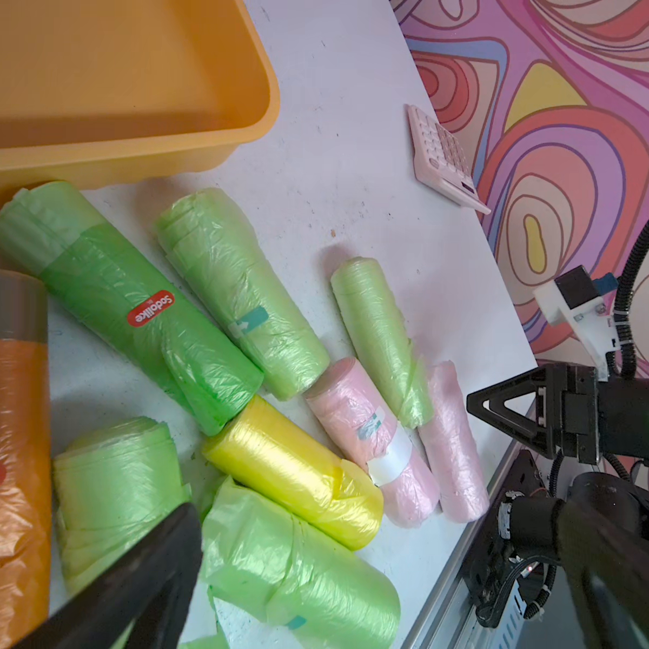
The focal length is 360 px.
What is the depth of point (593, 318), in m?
0.305
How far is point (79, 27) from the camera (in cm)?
23.6
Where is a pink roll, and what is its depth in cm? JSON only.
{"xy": [448, 440], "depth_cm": 35.2}
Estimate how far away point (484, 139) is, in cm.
59.9
